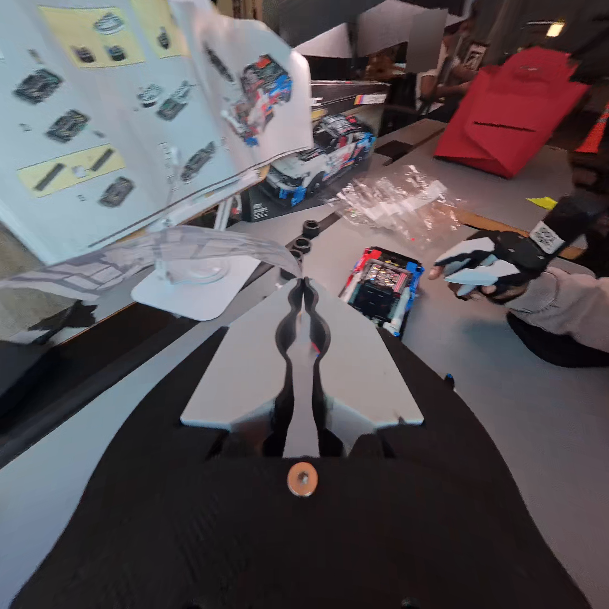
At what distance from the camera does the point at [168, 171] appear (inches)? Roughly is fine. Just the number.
12

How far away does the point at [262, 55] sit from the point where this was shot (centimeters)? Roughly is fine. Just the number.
42

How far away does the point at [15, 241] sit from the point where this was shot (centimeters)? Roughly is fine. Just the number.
156

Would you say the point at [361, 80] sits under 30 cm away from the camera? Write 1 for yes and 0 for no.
0

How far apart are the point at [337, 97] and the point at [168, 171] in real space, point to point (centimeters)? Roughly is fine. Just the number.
44

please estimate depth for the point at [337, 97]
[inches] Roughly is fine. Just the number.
22

